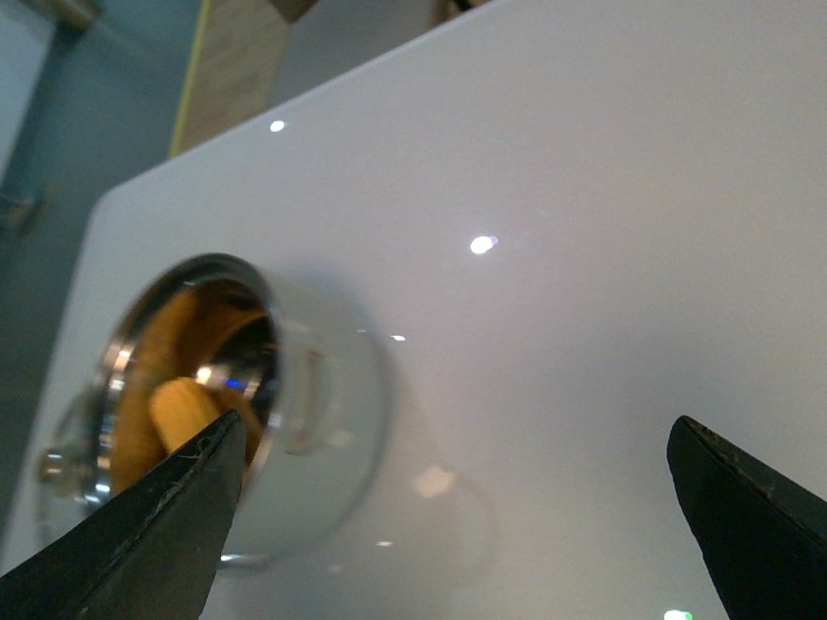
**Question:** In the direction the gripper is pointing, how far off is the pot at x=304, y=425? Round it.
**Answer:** 18 cm

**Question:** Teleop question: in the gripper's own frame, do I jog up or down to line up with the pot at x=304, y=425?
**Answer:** down

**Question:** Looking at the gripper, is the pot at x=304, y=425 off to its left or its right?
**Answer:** left

